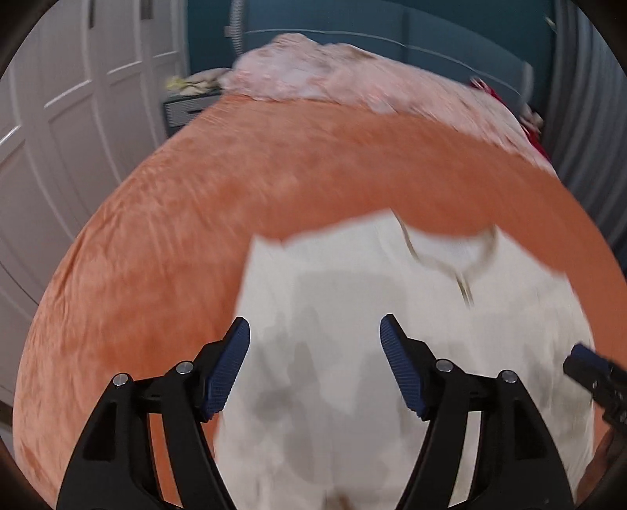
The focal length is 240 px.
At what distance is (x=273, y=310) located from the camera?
21.4 cm

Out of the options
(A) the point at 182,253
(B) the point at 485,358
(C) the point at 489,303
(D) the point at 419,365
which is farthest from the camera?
(A) the point at 182,253

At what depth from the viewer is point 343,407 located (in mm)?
163

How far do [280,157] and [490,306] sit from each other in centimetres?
45.3

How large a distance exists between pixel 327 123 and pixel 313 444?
0.716 metres

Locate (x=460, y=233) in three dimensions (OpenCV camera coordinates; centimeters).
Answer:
(24.4, -3.5, 34.6)

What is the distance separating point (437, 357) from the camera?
0.194 m

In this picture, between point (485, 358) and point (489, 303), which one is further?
point (489, 303)

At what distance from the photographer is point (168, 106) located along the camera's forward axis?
3.519 ft

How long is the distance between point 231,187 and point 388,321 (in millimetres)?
361

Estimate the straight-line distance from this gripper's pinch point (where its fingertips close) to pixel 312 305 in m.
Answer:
0.092

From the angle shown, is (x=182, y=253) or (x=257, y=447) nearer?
(x=257, y=447)

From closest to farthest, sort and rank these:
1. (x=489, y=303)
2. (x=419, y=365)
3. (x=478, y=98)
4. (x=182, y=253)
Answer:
(x=419, y=365)
(x=489, y=303)
(x=182, y=253)
(x=478, y=98)

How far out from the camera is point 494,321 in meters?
0.219

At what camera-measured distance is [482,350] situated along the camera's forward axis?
7.77 inches

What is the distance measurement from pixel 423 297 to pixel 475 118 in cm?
107.8

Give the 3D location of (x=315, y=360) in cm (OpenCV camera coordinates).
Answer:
(0.1, 8.8, 18.7)

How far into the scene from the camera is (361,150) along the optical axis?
51.7 cm

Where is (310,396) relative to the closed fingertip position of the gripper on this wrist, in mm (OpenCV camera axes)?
(-2, 77, 35)

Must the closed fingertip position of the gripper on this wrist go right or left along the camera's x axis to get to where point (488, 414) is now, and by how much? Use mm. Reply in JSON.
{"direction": "right", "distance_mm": 57}

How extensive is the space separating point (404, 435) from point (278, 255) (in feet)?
0.709

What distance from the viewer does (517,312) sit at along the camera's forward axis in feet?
0.717

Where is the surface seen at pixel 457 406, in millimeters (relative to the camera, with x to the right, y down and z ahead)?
(42, 44, 50)

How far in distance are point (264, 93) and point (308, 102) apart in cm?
19.0

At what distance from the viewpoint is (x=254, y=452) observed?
5.14 inches

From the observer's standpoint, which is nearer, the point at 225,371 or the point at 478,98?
the point at 225,371

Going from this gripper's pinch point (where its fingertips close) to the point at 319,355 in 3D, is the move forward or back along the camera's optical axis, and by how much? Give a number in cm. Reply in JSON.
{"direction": "forward", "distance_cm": 6.0}
